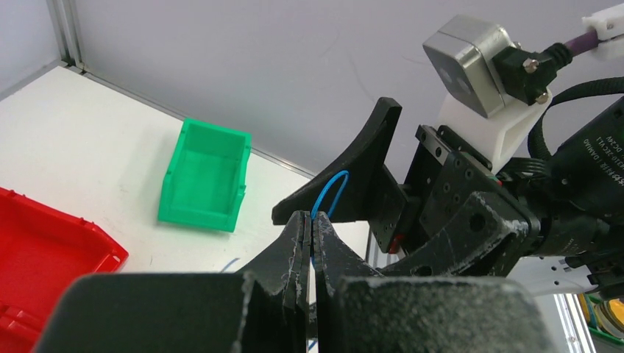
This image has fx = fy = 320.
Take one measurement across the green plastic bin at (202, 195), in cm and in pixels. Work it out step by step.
True span ≈ 12.0 cm
Edge pixels: (168, 168), (245, 187)
Span in the image = √((245 − 168)² + (187 − 168)²) = 79 px
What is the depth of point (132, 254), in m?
0.478
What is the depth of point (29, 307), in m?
0.396
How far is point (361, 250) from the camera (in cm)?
64.3
